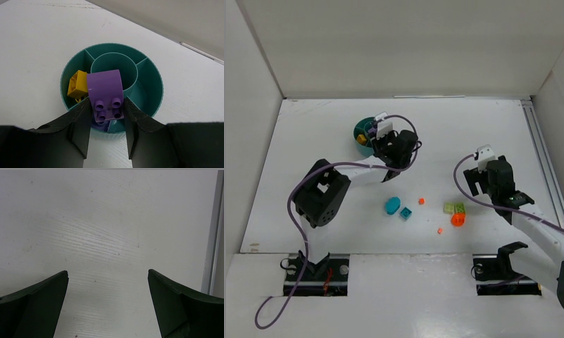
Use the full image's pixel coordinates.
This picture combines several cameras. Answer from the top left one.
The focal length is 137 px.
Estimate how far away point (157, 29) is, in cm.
42.2
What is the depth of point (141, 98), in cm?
26.9
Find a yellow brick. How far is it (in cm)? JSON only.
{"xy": [77, 86], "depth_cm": 19.4}
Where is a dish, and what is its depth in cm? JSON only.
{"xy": [154, 73], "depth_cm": 22.4}
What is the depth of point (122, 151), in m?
0.241
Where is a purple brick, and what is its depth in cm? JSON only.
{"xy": [105, 89], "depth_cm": 13.0}
